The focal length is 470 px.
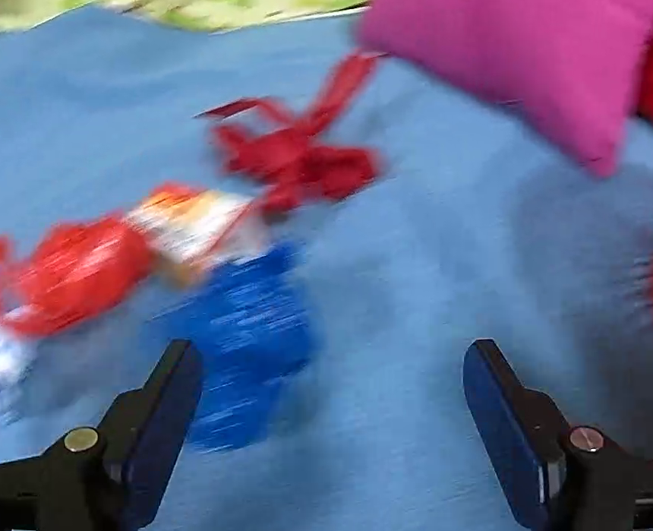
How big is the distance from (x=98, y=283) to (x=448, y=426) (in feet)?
0.61

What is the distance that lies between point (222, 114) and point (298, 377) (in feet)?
0.80

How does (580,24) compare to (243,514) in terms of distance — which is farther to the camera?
(580,24)

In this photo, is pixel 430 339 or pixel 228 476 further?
pixel 430 339

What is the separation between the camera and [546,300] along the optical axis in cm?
26.3

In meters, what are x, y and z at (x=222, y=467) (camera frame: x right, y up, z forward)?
(-0.050, -0.099, 0.209)

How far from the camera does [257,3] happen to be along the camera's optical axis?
2.318 ft

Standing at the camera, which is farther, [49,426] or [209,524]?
[49,426]

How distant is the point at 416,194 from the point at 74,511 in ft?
0.98

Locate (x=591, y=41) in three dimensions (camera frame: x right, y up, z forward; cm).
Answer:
(21.7, 17.8, 30.4)

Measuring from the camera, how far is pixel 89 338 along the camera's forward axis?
264 millimetres

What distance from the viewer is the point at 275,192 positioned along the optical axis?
0.951ft

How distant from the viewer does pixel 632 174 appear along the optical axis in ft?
1.15

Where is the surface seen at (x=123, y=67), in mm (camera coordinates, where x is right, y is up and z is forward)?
(-255, 241, 503)

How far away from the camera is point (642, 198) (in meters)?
0.33

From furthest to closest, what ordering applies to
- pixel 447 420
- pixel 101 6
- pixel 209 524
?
pixel 101 6
pixel 447 420
pixel 209 524

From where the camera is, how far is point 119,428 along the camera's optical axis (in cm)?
7.9

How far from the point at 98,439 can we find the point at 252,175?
276mm

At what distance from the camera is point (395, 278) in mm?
280

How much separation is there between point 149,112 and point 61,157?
0.11 metres

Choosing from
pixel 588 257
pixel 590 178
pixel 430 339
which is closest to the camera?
pixel 430 339

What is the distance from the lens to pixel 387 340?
0.830 ft

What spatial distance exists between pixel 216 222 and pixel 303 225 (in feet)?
0.25
